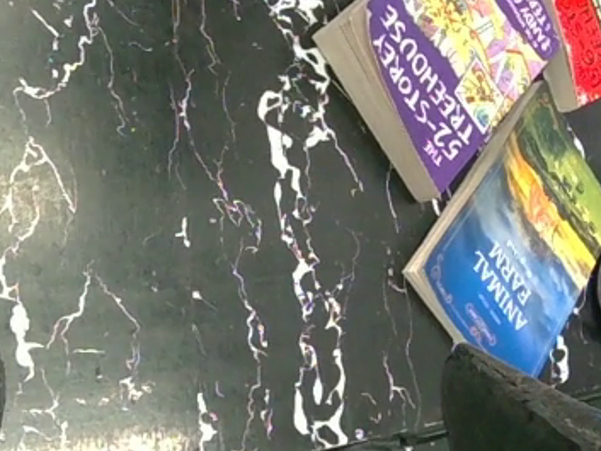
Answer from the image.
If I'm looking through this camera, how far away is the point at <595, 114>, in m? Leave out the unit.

0.657

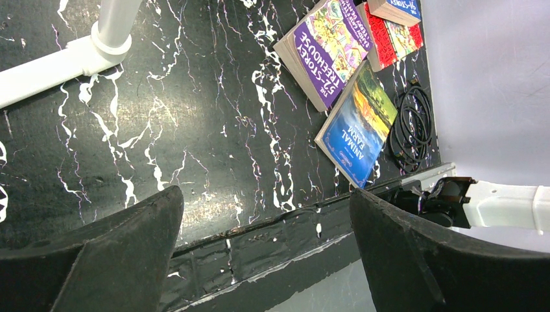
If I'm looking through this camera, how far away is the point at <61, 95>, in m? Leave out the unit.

0.275

